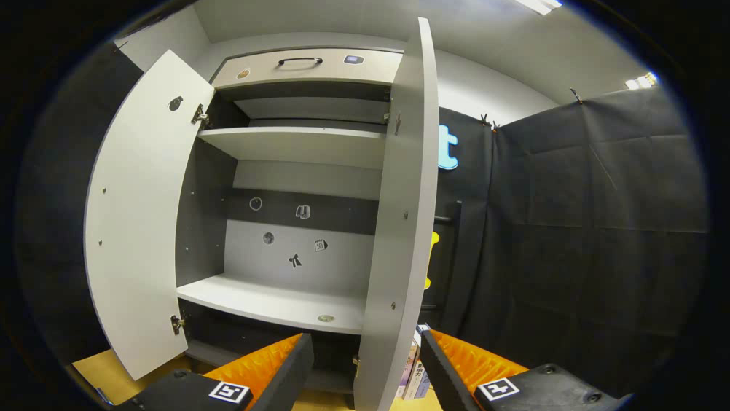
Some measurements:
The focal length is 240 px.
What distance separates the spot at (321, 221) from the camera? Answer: Roughly 0.739 meters.
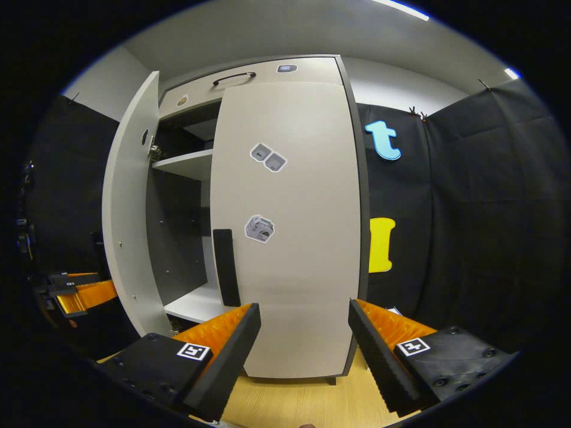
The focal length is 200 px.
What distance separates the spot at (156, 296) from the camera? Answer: Roughly 0.385 meters.
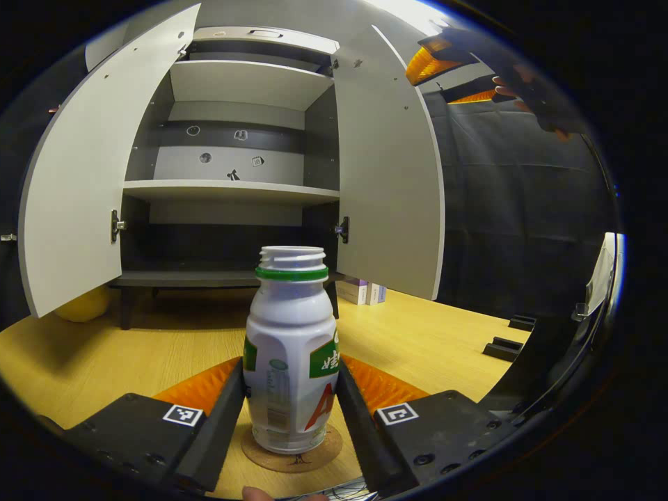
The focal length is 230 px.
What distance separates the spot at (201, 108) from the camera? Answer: Roughly 0.509 meters.
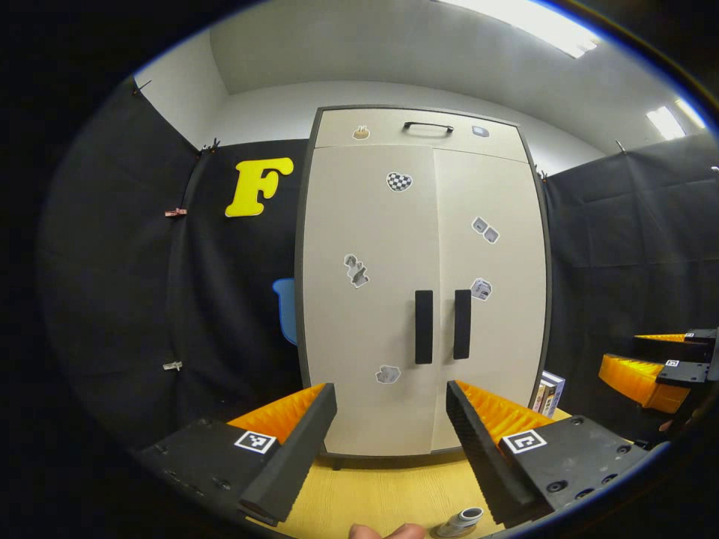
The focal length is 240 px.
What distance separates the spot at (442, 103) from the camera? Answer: Roughly 1.173 meters.
